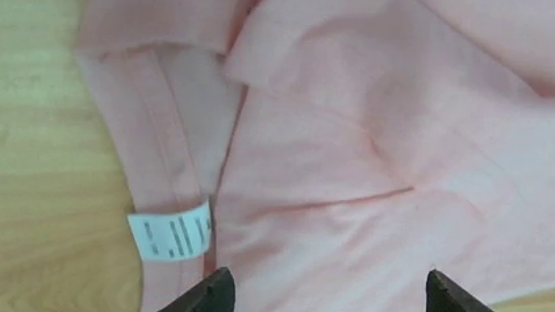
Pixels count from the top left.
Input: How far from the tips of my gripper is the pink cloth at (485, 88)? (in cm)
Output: about 14.2 cm
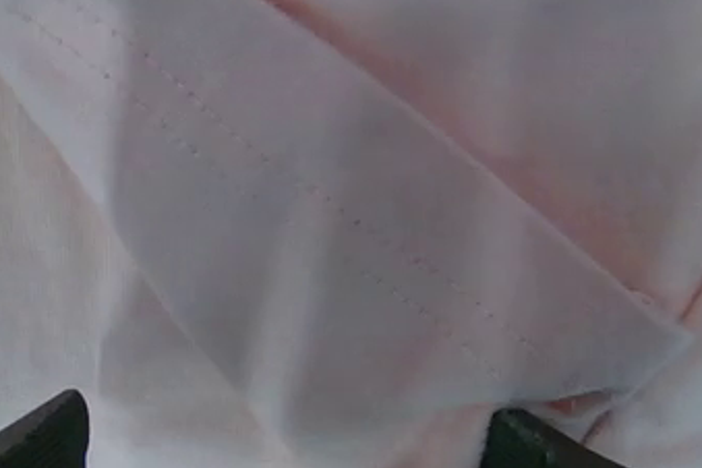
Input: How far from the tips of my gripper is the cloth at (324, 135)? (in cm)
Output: about 5.2 cm
